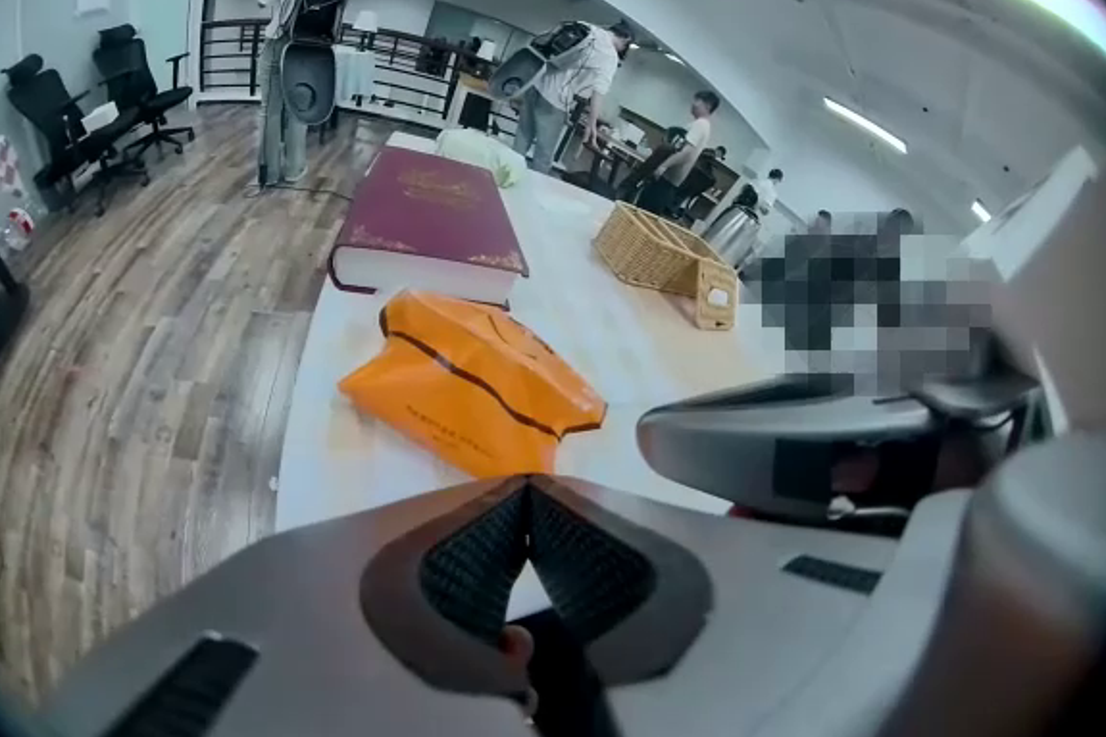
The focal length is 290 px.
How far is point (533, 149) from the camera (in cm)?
203.4
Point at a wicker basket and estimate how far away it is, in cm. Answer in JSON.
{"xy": [651, 253], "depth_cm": 43.6}
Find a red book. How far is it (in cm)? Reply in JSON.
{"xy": [427, 222], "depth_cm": 26.5}
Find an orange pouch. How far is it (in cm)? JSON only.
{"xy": [462, 380], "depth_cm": 14.9}
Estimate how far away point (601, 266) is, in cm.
47.9
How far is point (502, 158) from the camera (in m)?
0.503
